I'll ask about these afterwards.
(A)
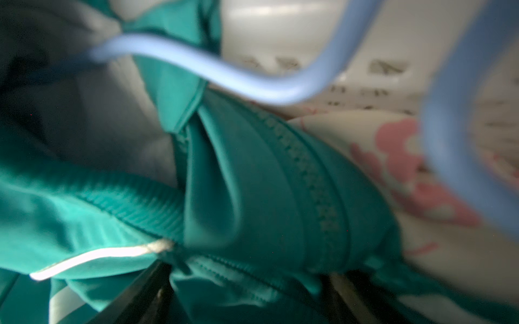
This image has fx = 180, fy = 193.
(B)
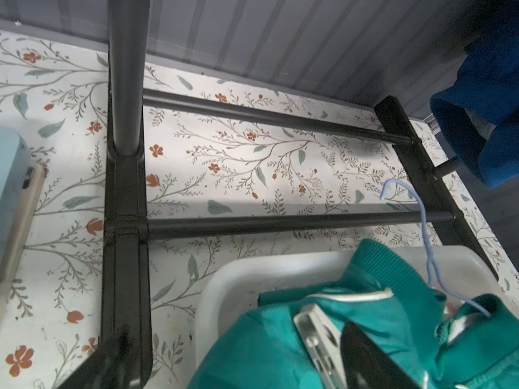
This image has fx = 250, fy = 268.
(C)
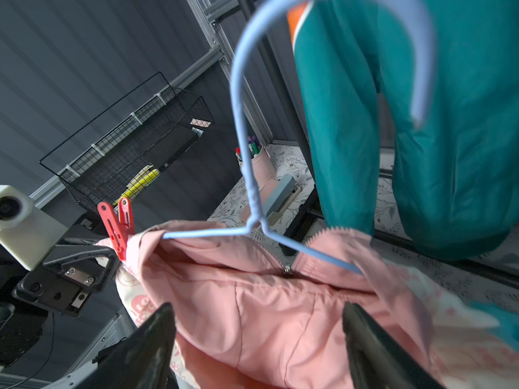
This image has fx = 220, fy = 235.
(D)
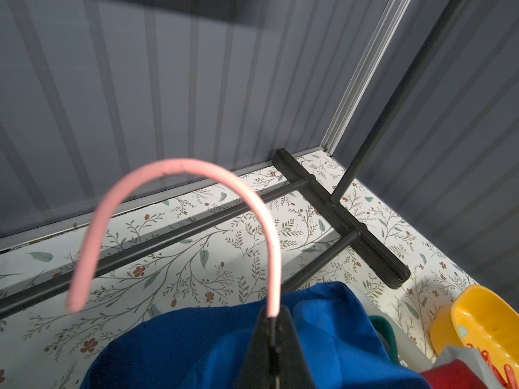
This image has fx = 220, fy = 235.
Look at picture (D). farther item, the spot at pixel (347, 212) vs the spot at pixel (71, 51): the spot at pixel (347, 212)
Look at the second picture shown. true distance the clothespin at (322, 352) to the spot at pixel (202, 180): 22.5 centimeters
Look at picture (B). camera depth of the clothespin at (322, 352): 12.6 centimeters
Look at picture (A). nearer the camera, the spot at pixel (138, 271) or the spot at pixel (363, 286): the spot at pixel (363, 286)
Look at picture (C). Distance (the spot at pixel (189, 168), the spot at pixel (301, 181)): 38.7 centimeters
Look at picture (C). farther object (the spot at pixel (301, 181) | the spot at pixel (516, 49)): the spot at pixel (301, 181)
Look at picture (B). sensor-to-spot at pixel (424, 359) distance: 18.1 centimeters
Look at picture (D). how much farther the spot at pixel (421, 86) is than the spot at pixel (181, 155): 7.0 centimeters
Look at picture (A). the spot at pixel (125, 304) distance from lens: 6.2 centimeters
